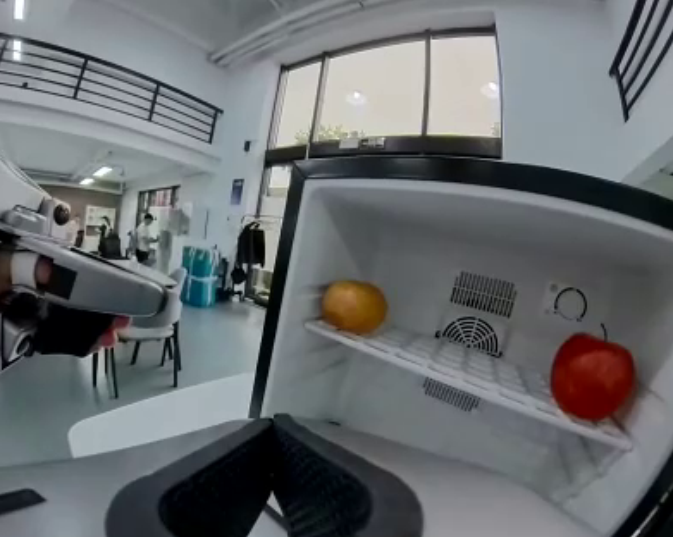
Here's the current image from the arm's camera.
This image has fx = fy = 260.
Query: How far is the point at 460,217 away from the point at 186,59?
[A] 3.2 m
[B] 5.4 m
[C] 9.0 m
Result: [B] 5.4 m
Query: From the camera, how far is the point at 193,152?
[A] 9.9 m
[B] 6.2 m
[C] 3.9 m
[D] 15.8 m
Result: [C] 3.9 m
Query: How far back from the lens is the point at 45,312?
[A] 0.2 m
[B] 0.1 m
Result: [B] 0.1 m
